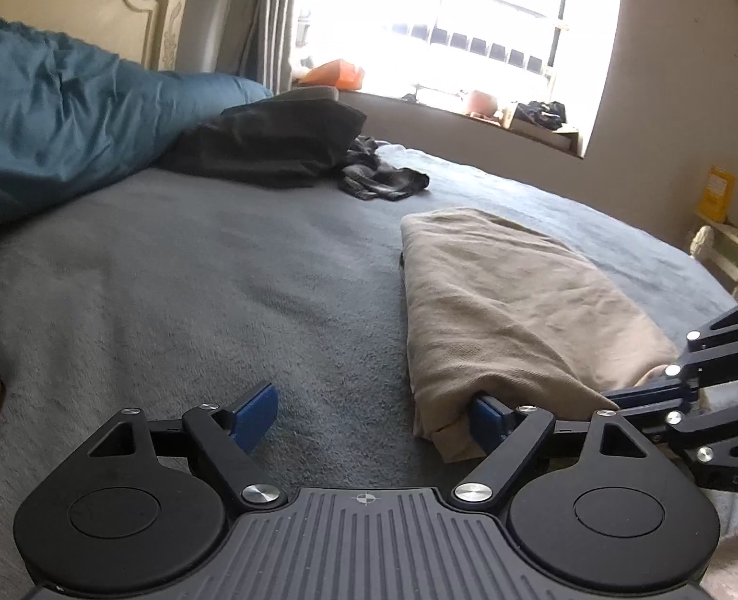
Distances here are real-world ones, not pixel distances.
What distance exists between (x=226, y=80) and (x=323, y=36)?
1.667 metres

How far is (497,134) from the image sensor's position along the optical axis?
1393 millimetres

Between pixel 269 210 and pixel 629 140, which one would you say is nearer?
pixel 269 210

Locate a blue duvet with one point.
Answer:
(60, 118)

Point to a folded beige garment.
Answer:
[505, 305]

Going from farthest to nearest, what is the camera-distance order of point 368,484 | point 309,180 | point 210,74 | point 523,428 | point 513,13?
point 513,13 → point 210,74 → point 309,180 → point 368,484 → point 523,428

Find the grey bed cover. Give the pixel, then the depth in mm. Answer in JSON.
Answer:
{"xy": [198, 286], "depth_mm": 233}

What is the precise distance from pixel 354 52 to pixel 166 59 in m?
1.360

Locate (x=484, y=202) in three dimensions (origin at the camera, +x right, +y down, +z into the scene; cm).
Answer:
(18.6, -15.7, 54.7)

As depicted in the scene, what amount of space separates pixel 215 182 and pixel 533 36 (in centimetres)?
230.0

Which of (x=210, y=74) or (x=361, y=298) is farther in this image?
(x=210, y=74)

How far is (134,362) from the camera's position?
6.44 inches

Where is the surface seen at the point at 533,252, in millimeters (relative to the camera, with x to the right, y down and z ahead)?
(141, -42, 286)

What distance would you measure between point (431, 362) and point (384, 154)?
718 mm

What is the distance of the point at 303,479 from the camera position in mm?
134

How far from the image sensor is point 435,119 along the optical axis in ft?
4.664

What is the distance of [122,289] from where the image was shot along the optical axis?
0.211m

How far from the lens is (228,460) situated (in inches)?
2.77

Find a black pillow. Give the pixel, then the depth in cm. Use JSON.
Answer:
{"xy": [275, 133], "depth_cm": 48.7}

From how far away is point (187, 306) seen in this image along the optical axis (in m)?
0.212

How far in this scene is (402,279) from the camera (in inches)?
11.38

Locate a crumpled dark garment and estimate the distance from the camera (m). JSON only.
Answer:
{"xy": [381, 174], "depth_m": 0.522}
